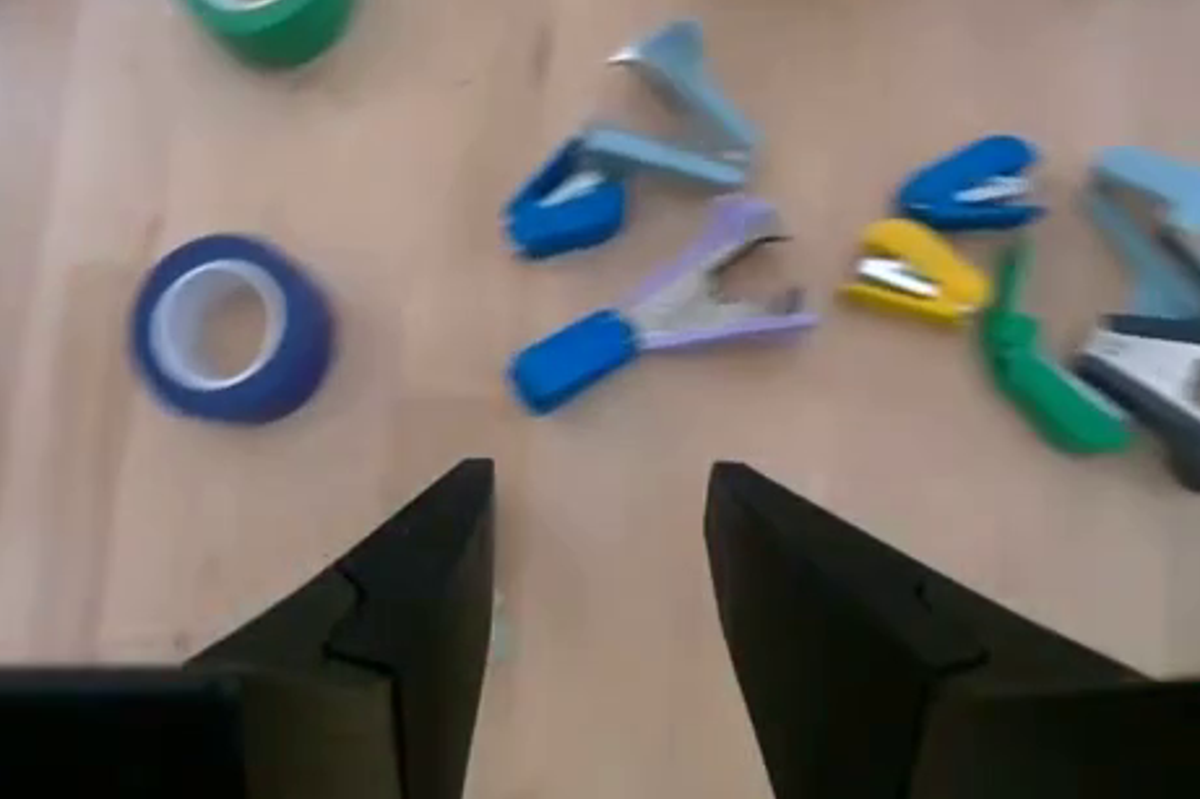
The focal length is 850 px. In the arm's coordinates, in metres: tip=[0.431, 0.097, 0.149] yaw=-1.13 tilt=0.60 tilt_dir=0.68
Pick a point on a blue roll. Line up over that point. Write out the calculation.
Blue roll: at (232, 326)
Where the gripper would land: (648, 528)
Gap right in the picture ≈ -0.142 m
Gap up in the picture ≈ 0.068 m
Picture right, in the arm's axes = (cos(yaw), sin(yaw)) = (cos(-1.13), sin(-1.13)) = (0.427, -0.904)
Picture up, in the arm's axes = (-sin(yaw), cos(yaw)) = (0.904, 0.427)
Move = gap right · picture right + gap up · picture up = -0.142 · (0.427, -0.904) + 0.068 · (0.904, 0.427) = (0.001, 0.157) m
Target = tip + move = (0.431, 0.097) + (0.001, 0.157) = (0.432, 0.254) m
Length of the move = √(0.001² + 0.157²) = 0.157 m
Already lined up (within 0.02 m)? 0.157 ≥ 0.02, so no
